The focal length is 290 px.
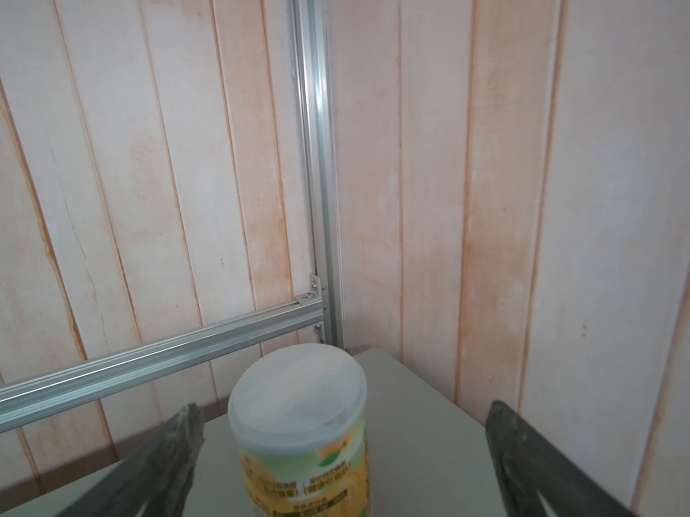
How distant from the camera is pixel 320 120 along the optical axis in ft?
1.169

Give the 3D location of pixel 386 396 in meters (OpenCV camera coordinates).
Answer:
(0.038, 0.120, 0.272)

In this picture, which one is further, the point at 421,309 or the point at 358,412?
the point at 421,309

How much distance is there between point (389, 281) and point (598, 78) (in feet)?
0.749

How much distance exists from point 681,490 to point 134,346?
456mm

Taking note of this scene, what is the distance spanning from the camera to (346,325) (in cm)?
43.1

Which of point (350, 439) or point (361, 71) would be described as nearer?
point (350, 439)

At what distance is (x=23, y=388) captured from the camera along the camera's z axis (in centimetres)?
27.0

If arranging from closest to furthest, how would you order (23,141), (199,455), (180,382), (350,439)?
(350,439) < (199,455) < (23,141) < (180,382)

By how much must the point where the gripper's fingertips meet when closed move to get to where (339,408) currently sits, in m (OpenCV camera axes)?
(-0.001, 0.022, 0.053)

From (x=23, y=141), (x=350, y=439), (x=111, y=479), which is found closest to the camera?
(x=111, y=479)

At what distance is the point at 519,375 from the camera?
0.223 m

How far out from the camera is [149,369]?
319 mm

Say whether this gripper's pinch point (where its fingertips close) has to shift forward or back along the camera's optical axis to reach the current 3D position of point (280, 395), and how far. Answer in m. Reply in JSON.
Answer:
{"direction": "forward", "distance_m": 0.063}

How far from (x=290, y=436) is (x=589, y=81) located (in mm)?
231

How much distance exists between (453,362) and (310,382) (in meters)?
0.167

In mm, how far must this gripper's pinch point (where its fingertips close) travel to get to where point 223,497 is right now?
164

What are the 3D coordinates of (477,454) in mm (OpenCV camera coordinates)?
(96, 133, 213)

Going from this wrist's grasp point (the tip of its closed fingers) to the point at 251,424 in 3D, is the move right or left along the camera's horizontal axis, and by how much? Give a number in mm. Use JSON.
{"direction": "left", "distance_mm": 44}

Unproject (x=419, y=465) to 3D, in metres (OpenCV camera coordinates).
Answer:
(0.053, 0.138, 0.208)

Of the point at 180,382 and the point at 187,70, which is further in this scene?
the point at 180,382

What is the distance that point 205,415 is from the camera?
1.302ft

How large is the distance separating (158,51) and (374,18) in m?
0.223

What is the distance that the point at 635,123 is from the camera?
145mm

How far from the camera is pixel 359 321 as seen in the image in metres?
0.398

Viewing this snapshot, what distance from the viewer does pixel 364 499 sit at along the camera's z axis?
0.164 metres

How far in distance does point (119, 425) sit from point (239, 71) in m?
0.418
